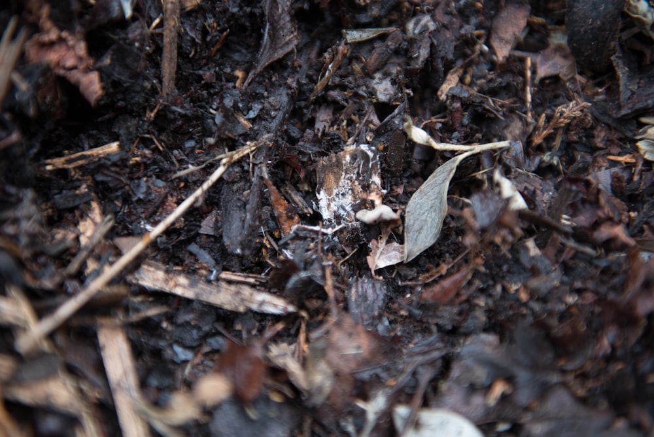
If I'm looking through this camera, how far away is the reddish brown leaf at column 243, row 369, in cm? 14.7 centimeters
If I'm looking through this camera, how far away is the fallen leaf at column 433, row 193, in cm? 19.2 centimeters
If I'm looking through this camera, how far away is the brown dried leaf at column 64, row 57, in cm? 16.7 centimeters
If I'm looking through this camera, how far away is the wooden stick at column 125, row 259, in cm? 16.5 centimeters
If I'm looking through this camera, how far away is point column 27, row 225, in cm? 15.5 centimeters
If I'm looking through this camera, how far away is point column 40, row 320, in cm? 14.5 centimeters
